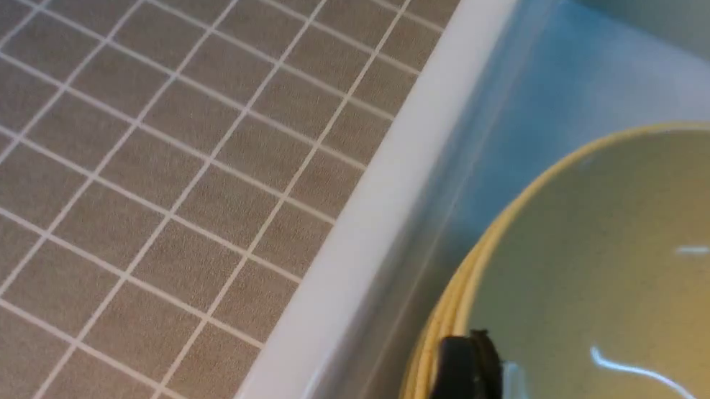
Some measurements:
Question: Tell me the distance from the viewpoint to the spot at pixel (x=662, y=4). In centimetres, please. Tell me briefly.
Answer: The spot at pixel (x=662, y=4) is at a depth of 39.6 cm.

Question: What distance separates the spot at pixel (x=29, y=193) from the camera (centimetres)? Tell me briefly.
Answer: From where the picture was taken, the spot at pixel (x=29, y=193) is about 34.6 cm away.

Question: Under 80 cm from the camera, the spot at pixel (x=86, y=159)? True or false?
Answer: True

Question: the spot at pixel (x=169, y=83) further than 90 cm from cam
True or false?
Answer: False

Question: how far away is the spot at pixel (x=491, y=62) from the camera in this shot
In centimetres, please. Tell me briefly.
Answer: The range from the camera to the spot at pixel (x=491, y=62) is 25.3 cm.

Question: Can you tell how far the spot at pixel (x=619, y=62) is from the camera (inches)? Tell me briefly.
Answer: The camera is separated from the spot at pixel (x=619, y=62) by 16.3 in.

